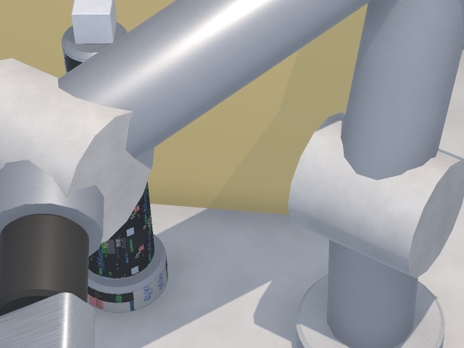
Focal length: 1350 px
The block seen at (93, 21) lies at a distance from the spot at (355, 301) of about 31.4 centimeters.
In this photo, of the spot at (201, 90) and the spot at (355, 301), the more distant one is the spot at (355, 301).
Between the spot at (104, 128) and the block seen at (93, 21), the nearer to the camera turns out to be the spot at (104, 128).
